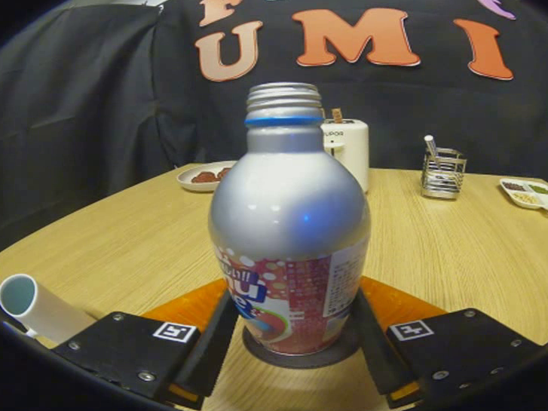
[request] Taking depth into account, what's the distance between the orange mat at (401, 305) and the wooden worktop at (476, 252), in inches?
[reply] approx 11 inches
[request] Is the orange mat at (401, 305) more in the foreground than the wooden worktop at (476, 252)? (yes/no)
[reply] yes
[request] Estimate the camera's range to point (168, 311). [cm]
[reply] 10 centimeters, roughly.
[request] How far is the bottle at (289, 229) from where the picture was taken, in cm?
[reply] The depth is 8 centimeters.
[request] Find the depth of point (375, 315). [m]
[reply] Close to 0.09 meters.
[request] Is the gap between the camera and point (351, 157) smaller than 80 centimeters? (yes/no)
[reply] yes
